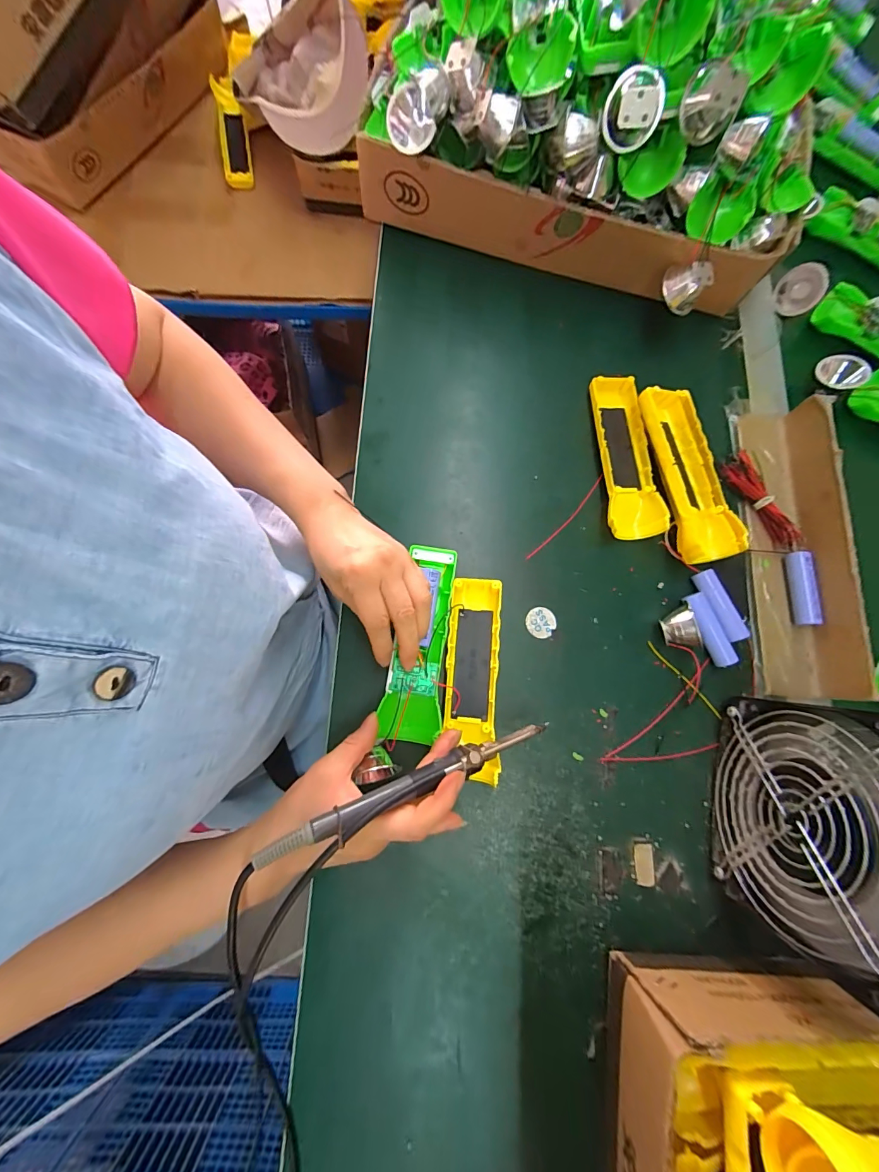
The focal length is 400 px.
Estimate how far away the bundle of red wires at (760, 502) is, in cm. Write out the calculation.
Edges: (729, 458), (792, 551)
True size across the view ≈ 10.6 cm
Size in the image = √((792 − 729)² + (551 − 458)²) = 112 px
Distance from the camera = focal length × true size ÷ size in the image = 400 × 10.6 ÷ 112 = 37.9 cm
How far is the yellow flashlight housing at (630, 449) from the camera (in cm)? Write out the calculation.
Edges: (617, 377), (641, 540)
True size across the view ≈ 15.7 cm
Size in the image = √((641 − 617)² + (540 − 377)²) = 165 px
Distance from the camera = focal length × true size ÷ size in the image = 400 × 15.7 ÷ 165 = 38.1 cm
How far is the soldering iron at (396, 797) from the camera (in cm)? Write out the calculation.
Edges: (252, 869), (538, 725)
True size across the view ≈ 20.3 cm
Size in the image = √((538 − 252)² + (869 − 725)²) = 320 px
Distance from the camera = focal length × true size ÷ size in the image = 400 × 20.3 ÷ 320 = 25.4 cm
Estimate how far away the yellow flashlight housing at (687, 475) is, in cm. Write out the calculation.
Edges: (671, 389), (716, 561)
True size across the view ≈ 16.2 cm
Size in the image = √((716 − 671)² + (561 − 389)²) = 178 px
Distance from the camera = focal length × true size ÷ size in the image = 400 × 16.2 ÷ 178 = 36.4 cm
